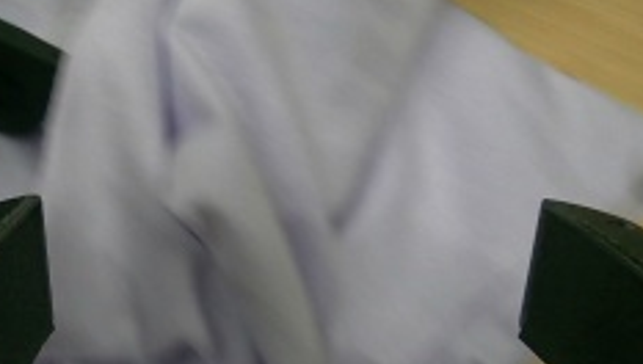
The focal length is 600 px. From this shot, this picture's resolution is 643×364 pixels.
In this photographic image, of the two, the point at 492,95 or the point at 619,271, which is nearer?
the point at 619,271

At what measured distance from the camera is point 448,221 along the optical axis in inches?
5.92

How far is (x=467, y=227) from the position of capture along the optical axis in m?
0.150

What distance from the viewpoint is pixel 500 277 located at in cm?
14.3

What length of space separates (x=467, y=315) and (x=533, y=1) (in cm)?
14.5

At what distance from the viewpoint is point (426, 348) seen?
137mm

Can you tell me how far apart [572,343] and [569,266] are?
0.42 inches

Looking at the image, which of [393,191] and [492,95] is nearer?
[393,191]

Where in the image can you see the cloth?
(271, 216)

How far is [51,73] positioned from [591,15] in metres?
0.195

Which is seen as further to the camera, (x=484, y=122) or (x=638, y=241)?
(x=484, y=122)

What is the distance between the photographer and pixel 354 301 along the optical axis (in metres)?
0.139

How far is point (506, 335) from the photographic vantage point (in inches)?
5.32

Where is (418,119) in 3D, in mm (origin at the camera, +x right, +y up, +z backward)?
(26, 17, -171)

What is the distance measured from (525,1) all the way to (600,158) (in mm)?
84

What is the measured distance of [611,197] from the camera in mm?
167

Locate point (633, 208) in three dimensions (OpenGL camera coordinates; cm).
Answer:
(8.1, -0.7, -17.2)

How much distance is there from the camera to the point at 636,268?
7.8 cm
